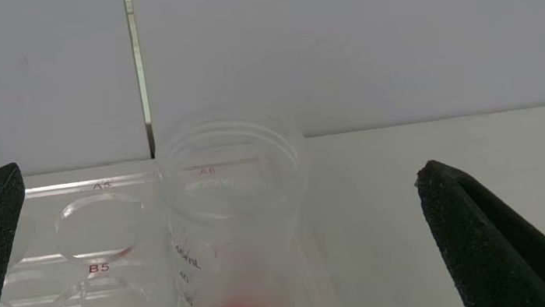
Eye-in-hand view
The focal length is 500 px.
Measured in 3D, the distance from the point at (105, 141) to the point at (87, 238) is 7 centimeters.
Along the camera's viewing axis, the point at (72, 73) is 25 centimeters out.
The direct distance between the point at (195, 27) and the point at (117, 265) works out to 12 centimeters.
The depth of the point at (195, 27) is 26 centimeters.
Measured from the camera, the point at (35, 95) is 26 centimeters away.
